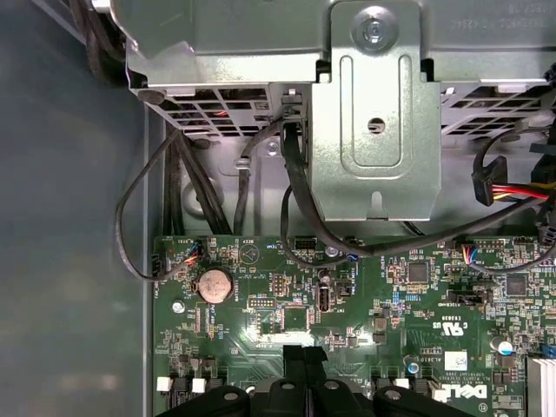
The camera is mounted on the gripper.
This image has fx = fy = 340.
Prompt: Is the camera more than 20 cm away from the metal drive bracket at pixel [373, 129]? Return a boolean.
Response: false

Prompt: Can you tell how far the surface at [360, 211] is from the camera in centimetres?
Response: 12.8

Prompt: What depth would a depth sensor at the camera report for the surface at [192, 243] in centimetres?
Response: 21.3

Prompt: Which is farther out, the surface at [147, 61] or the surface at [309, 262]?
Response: surface at [309, 262]

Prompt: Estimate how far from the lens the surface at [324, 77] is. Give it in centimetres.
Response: 13.2

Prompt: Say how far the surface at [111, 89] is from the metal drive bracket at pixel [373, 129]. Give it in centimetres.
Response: 12.9

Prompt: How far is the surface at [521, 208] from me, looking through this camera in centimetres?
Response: 18.6

